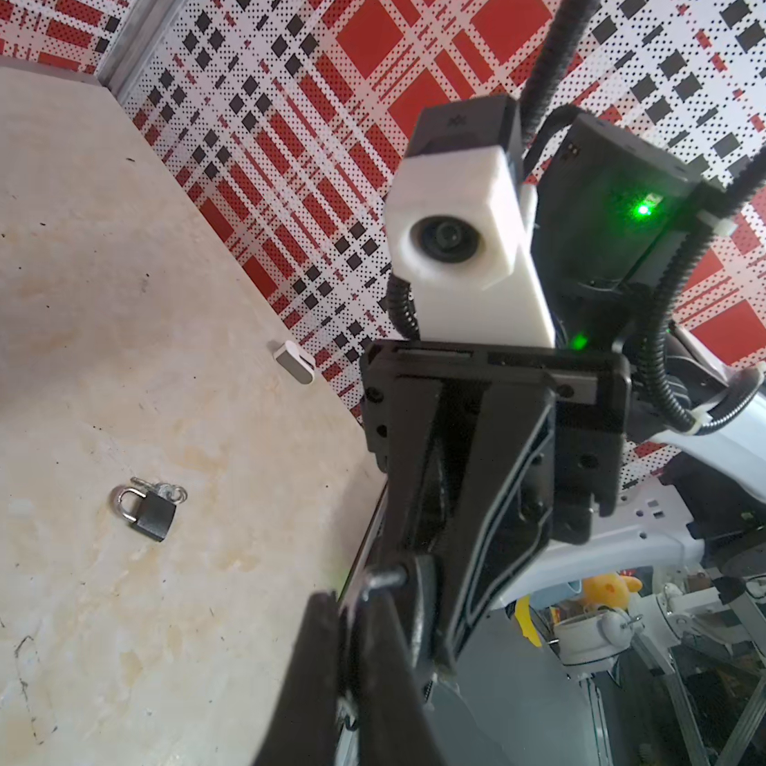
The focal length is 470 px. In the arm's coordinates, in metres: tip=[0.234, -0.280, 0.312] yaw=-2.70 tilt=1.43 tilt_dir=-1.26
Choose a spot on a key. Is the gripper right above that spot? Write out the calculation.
Key: pixel (160, 495)
Where the gripper would land: below the image
Error right in the image ≈ 0.054 m
Error up in the image ≈ 0.217 m
Image right, in the arm's axes = (cos(yaw), sin(yaw)) = (cos(-2.70), sin(-2.70)) = (-0.904, -0.427)
Image up, in the arm's axes = (-sin(yaw), cos(yaw)) = (0.427, -0.904)
Move = error right * image right + error up * image up = 0.054 * (-0.904, -0.427) + 0.217 * (0.427, -0.904) = (0.044, -0.219) m
New position = tip + move = (0.234, -0.280) + (0.044, -0.219) = (0.278, -0.499) m
Length of the move = sqrt(0.044^2 + (-0.219)^2) = 0.223 m
Lined up (within 0.02 m)? 0.223 >= 0.02, so no
